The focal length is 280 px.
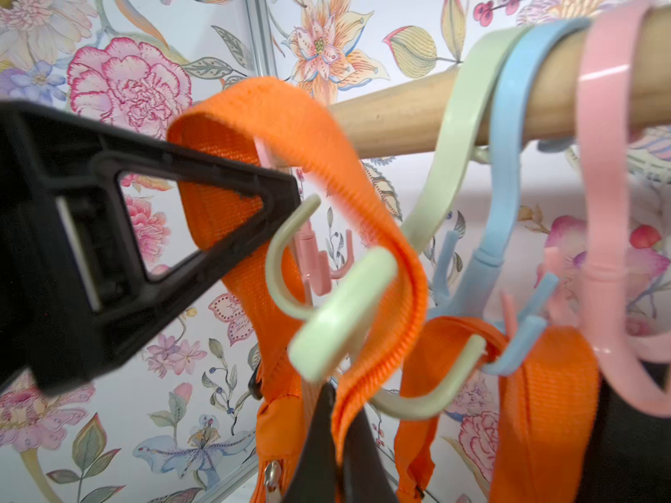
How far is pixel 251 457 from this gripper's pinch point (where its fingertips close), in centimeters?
70.1

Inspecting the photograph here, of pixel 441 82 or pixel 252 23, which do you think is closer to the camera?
pixel 441 82

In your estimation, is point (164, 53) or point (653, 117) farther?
point (164, 53)

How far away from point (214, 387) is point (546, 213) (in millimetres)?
623

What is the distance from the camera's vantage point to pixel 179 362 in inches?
21.12

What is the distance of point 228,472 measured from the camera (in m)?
0.624

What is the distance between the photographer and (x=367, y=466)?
0.064m

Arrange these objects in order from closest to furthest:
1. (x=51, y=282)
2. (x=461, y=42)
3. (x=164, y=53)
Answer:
1. (x=51, y=282)
2. (x=461, y=42)
3. (x=164, y=53)

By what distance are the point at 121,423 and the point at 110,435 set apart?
0.021 meters

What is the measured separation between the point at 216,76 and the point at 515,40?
0.562 metres

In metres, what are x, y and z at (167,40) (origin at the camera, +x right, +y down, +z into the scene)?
(-0.278, -0.326, 0.455)

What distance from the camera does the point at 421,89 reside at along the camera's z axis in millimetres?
105

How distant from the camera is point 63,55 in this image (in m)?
0.385

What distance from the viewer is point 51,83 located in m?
0.382

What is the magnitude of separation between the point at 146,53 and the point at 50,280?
0.539 meters

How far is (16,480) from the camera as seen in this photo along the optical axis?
0.424 m

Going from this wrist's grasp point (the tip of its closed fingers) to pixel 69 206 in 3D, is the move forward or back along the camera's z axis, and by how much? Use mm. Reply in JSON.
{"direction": "back", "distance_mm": 34}

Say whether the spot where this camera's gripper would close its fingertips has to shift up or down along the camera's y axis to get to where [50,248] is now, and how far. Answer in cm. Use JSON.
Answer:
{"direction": "up", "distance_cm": 4.8}

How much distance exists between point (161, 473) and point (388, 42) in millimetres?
781

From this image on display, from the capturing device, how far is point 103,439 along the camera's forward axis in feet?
1.581

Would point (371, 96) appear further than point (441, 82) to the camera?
Yes

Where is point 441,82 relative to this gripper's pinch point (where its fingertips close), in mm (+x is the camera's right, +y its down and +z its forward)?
(37, -105, 3)

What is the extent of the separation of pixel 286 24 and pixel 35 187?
572 millimetres

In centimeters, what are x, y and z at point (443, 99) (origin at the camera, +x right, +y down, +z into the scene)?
(3.8, -5.1, 9.8)

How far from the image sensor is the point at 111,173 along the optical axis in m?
0.069

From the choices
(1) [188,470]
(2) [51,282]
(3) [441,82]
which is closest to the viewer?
(2) [51,282]

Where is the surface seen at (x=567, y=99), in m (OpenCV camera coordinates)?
(0.065, -0.040, 0.077)
